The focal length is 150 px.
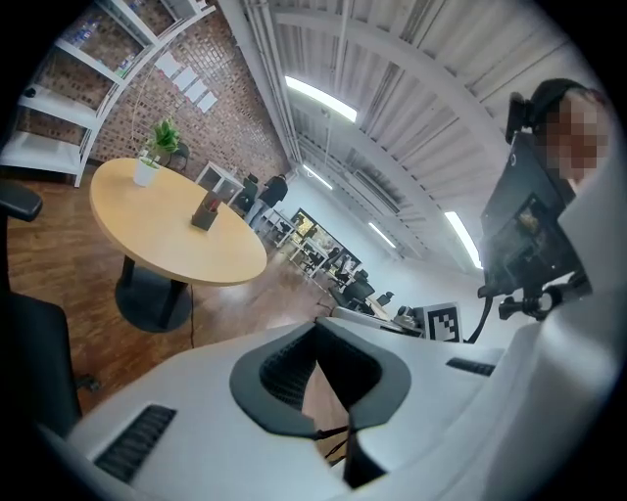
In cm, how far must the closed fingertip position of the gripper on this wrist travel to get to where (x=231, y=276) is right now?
46.9

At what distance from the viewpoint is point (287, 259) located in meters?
3.69

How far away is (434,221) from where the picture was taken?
7.252ft

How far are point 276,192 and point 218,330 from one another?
234.4 cm

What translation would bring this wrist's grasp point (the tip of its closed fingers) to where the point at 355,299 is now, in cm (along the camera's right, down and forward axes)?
(65.0, 78.8, 218.4)

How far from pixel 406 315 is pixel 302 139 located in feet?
13.87

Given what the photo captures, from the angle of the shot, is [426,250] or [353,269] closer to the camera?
[426,250]

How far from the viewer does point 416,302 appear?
10.699ft

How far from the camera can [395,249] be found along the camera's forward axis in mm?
4539

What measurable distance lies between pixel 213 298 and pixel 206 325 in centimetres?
29.4

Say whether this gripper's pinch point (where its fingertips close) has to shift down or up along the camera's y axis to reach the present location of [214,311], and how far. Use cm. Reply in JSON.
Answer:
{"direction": "down", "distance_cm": 45.6}

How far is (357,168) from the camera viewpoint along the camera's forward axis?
3180mm

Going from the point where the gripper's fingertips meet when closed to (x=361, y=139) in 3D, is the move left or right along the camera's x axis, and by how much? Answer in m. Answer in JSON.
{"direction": "right", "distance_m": 0.752}

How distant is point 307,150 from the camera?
11.651 ft

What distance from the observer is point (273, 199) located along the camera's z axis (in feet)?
8.62

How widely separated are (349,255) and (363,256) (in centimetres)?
48.3

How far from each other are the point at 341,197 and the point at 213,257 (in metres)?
4.57

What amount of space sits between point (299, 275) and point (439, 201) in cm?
317.4

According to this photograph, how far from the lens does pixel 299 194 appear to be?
4.63 m

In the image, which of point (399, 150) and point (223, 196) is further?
point (223, 196)

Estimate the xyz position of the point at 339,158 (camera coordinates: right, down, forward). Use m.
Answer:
(0.604, -2.230, 3.267)

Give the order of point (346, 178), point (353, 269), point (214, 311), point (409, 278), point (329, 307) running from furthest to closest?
point (353, 269) > point (409, 278) > point (346, 178) > point (329, 307) > point (214, 311)

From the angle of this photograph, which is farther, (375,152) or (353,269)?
(353,269)

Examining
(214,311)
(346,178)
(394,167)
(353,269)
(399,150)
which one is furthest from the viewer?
(353,269)

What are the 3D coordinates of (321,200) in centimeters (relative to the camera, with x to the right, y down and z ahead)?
(22.4, -155.8, 458.5)

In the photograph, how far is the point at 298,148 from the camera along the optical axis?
11.780 feet

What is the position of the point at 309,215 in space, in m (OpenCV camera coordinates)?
(-0.184, -1.055, 4.648)
